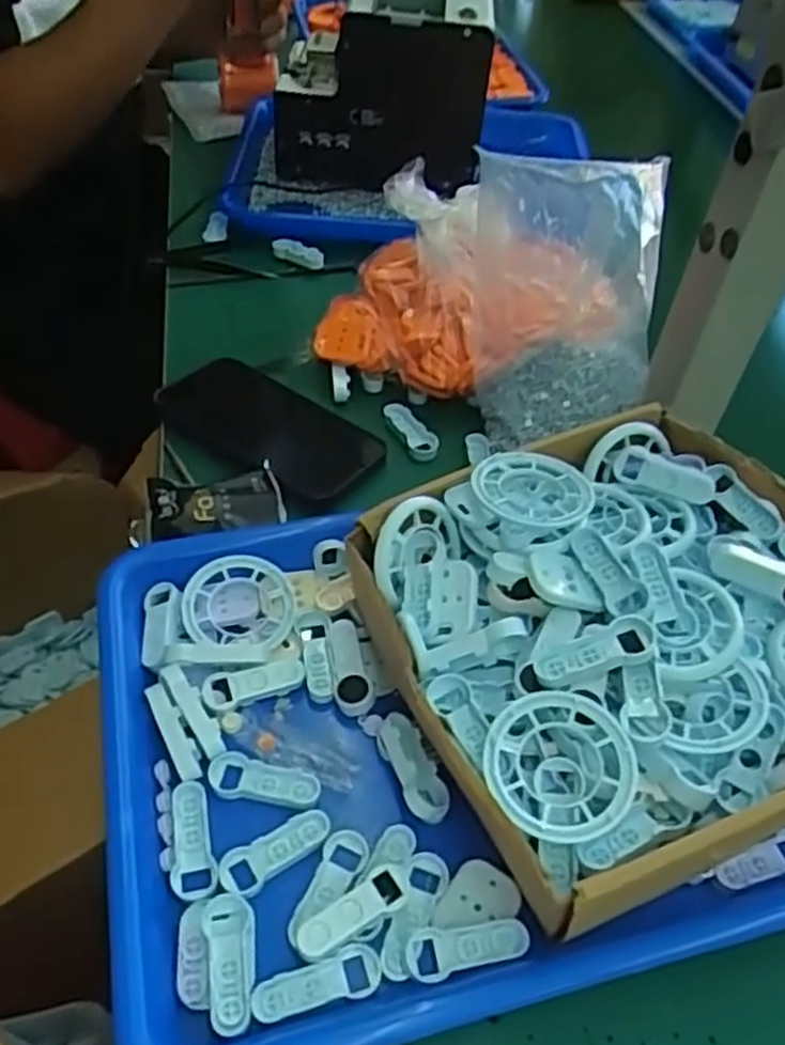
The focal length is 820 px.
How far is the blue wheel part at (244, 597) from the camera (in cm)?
43.1
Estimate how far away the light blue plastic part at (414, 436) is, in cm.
54.0
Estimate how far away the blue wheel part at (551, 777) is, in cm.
32.0
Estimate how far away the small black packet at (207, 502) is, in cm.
46.2
